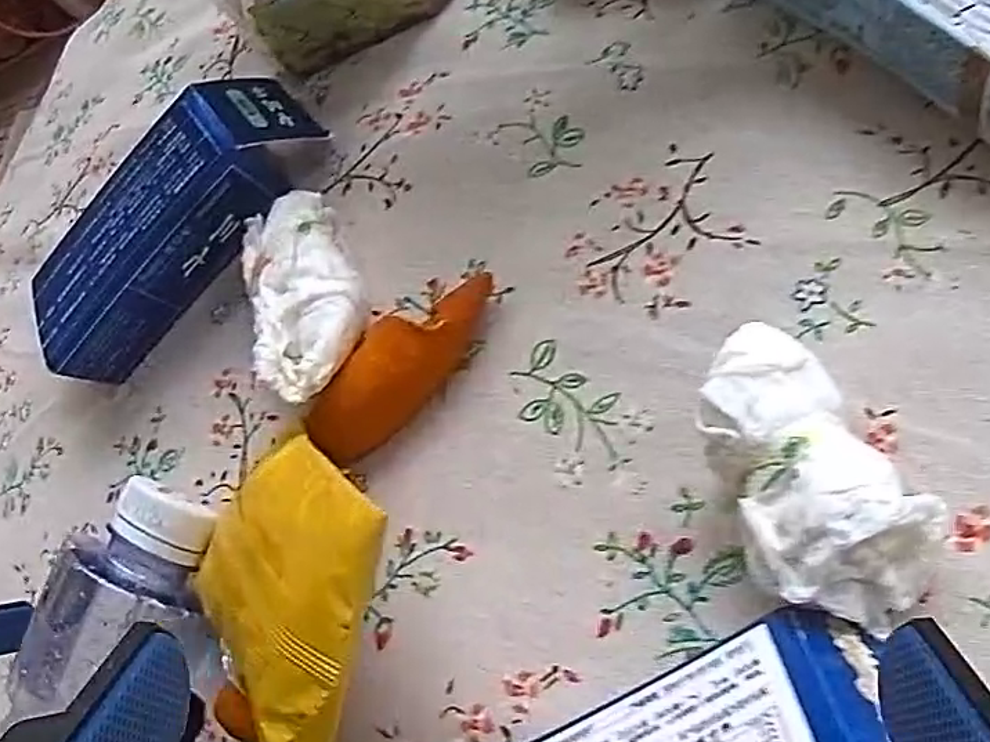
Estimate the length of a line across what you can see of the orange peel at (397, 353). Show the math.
True span: about 3.0 cm
Edges: (366, 322), (440, 396)
Span in pixels = sqrt((440 - 366)^2 + (396 - 322)^2) = 105 px
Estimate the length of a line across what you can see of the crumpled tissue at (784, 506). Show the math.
True span: about 3.5 cm
Edges: (740, 546), (861, 439)
Span in pixels = sqrt((861 - 740)^2 + (546 - 439)^2) = 162 px
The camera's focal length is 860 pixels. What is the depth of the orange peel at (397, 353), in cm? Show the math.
Distance from the camera = focal length * true span / span in pixels = 860 * 3.0 / 105 = 24.6 cm
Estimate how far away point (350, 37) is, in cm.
31.9
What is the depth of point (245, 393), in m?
0.286
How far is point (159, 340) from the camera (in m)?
0.312
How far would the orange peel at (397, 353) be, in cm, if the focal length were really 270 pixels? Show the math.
Distance from the camera = focal length * true span / span in pixels = 270 * 3.0 / 105 = 7.7 cm
